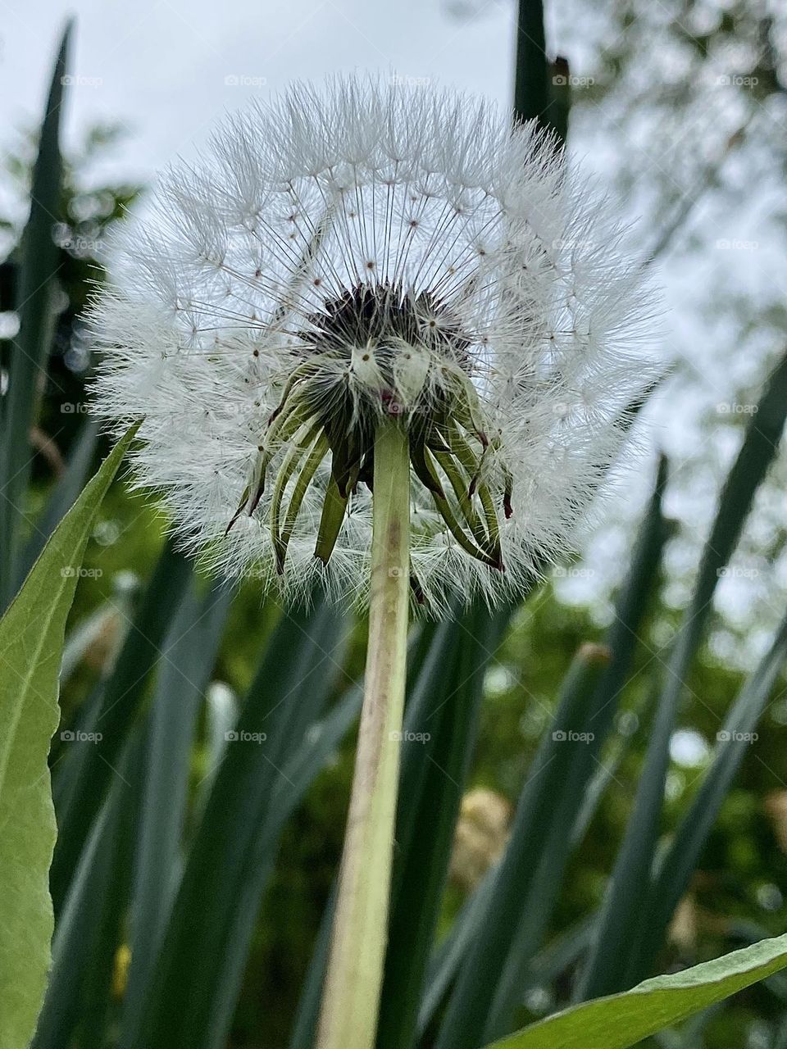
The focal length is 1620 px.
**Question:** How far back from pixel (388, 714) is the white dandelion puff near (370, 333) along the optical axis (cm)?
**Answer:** 2.1

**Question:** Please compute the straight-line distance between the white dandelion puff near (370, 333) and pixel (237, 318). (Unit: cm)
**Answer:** 1.3

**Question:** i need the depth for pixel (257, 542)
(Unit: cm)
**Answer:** 14.3

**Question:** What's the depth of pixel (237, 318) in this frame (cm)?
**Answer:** 13.8

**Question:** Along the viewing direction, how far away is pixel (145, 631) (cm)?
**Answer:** 15.3

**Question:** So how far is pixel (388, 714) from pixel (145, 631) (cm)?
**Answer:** 4.8

